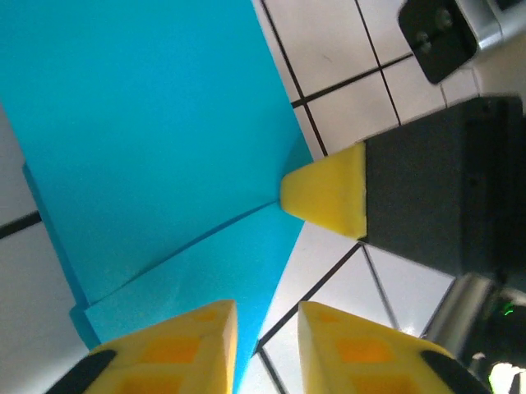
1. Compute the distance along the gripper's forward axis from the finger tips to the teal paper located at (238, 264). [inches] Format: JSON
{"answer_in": 2.3}
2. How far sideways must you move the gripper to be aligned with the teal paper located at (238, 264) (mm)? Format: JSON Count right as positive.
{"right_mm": -13}
